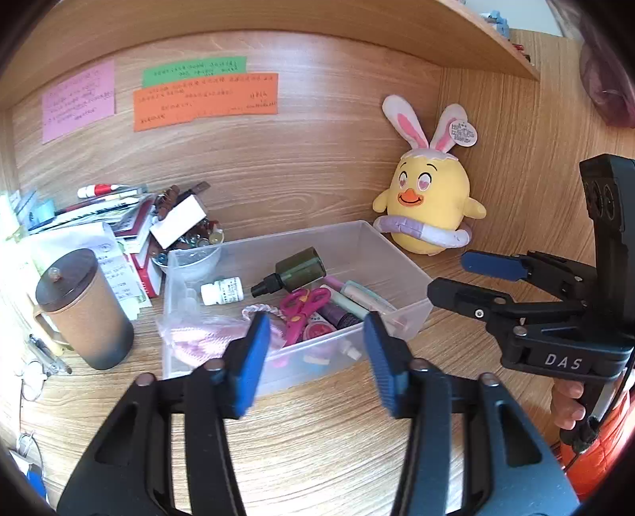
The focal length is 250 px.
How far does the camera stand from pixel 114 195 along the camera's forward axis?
0.227m

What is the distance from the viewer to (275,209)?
0.394m

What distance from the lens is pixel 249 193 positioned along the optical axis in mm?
362

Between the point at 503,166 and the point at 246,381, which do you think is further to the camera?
the point at 503,166

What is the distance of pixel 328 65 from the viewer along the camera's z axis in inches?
11.29

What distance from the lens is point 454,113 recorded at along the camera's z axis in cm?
32.9

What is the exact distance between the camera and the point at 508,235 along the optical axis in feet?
1.038

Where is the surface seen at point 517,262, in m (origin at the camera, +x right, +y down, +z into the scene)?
(0.155, 0.004, 0.144)

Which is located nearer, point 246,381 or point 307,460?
point 246,381

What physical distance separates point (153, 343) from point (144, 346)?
1.4cm

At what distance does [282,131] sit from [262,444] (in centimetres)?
38.5

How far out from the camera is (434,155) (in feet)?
1.101

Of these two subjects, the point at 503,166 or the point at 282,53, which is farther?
the point at 503,166

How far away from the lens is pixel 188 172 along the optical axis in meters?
0.304

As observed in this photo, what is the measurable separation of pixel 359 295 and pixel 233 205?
236mm

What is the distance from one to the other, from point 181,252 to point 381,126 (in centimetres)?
37.1

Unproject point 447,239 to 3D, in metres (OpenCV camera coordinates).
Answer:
(0.188, -0.026, 0.320)
